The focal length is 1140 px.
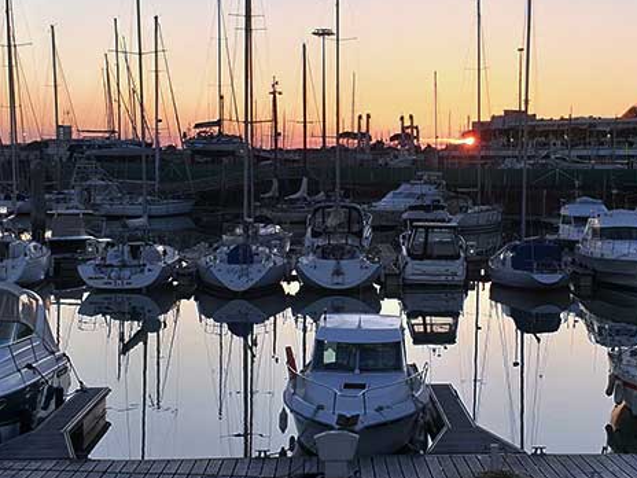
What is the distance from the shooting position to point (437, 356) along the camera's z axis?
86.0 ft

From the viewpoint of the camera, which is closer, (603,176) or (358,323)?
(358,323)

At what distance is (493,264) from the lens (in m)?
36.8

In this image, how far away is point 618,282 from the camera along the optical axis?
120ft

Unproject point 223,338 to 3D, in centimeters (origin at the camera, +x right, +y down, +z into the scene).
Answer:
(-240, 250, 2862)

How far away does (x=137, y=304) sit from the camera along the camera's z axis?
3448 cm

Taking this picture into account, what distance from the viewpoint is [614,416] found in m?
20.0

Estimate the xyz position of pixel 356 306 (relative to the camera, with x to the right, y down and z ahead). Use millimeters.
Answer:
(1091, 1963, 32841)

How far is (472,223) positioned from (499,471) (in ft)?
144

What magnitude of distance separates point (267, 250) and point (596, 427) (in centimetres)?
1922

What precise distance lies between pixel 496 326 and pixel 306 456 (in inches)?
653

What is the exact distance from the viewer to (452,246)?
3744 centimetres

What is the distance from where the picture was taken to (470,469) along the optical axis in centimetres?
1427

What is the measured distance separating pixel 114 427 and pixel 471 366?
351 inches

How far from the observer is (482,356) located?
26.3 metres

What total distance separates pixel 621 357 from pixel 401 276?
1775 cm

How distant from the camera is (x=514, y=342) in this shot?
28147 mm

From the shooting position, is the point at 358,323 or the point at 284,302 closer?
the point at 358,323

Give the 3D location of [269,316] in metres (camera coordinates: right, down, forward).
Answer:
(-1.37, 2.19, 32.07)

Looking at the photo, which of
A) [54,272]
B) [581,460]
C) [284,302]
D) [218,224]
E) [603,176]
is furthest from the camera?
[603,176]

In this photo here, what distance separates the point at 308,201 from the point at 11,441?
50530 millimetres

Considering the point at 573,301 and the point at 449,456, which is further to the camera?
the point at 573,301

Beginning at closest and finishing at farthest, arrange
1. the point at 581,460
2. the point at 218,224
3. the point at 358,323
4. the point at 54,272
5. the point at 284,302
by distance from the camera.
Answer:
the point at 581,460 < the point at 358,323 < the point at 284,302 < the point at 54,272 < the point at 218,224
